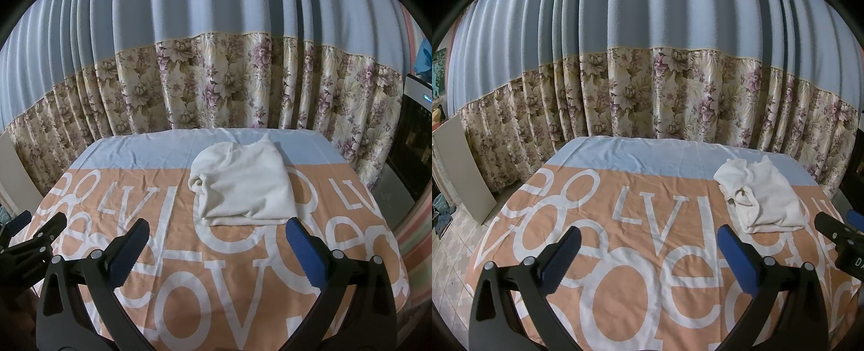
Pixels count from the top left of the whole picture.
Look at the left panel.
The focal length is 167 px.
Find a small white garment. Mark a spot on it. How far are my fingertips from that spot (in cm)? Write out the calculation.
Where the fingertips would meet: pixel (217, 218), depth ≈ 12.9 cm
Small white garment: pixel (243, 185), depth ≈ 31.8 cm
Ahead = object depth - fingertip depth = 31.8 - 12.9 = 18.9 cm
Right of the fingertips ≈ 5.0 cm
Down from the fingertips ≈ -1.1 cm
Total distance = √(ahead² + right² + down²) = √(18.9² + 5.0² + (-1.1)²) = 19.6 cm
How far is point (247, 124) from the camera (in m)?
0.820
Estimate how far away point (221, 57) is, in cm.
57.8
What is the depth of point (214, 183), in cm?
31.5
